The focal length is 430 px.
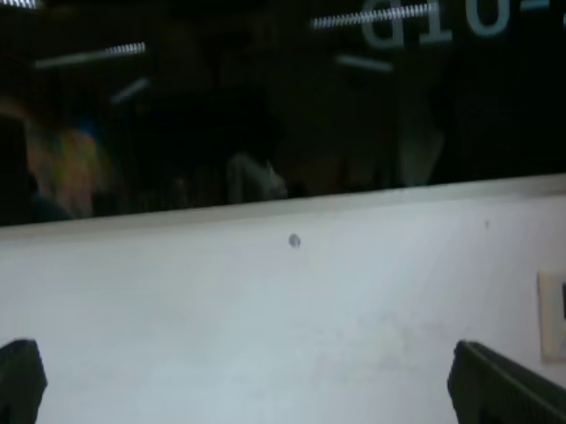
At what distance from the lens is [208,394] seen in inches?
26.28

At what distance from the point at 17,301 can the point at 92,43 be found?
1.453ft

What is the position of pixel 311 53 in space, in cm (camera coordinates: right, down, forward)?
(4.2, -23.7, 63.8)

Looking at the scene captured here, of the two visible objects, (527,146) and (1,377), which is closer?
(1,377)

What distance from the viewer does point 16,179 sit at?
0.669m

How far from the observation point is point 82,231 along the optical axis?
0.665 meters

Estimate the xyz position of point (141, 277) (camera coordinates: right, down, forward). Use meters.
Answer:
(-0.227, 0.105, 0.664)

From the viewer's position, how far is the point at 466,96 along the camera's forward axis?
0.636m

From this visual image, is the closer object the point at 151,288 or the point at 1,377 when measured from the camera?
the point at 1,377

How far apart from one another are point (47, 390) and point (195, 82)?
22.16 inches

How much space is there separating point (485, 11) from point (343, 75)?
8.46 inches

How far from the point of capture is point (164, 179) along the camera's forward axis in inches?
25.87

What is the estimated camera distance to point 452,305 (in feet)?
2.133

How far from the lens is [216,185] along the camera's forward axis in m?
0.654

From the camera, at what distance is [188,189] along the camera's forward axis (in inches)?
25.83

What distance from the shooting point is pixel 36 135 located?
2.173ft

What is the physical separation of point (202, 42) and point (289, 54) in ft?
0.442

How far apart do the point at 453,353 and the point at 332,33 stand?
505mm

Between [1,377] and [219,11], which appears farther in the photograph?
[219,11]

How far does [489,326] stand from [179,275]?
0.466 meters

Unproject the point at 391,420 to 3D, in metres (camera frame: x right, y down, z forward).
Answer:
(0.161, 0.313, 0.659)
